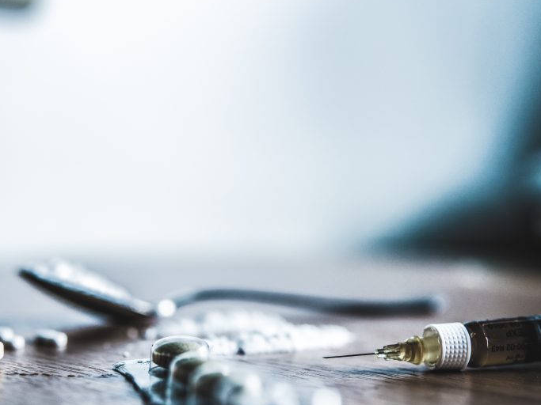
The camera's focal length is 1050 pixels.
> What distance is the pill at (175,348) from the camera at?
21.3 centimetres
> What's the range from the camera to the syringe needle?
24.7 centimetres
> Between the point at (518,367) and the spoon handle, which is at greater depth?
the spoon handle
